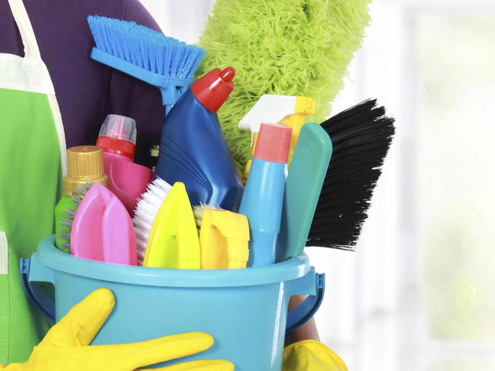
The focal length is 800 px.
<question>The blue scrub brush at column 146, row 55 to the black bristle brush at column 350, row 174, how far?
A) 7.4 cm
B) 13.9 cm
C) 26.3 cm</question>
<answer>C) 26.3 cm</answer>
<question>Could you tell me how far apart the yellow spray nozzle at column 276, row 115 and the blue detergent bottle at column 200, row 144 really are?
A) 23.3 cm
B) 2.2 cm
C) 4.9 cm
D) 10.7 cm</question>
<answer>D) 10.7 cm</answer>
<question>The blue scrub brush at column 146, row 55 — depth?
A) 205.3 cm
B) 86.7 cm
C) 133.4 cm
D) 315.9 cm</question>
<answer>B) 86.7 cm</answer>
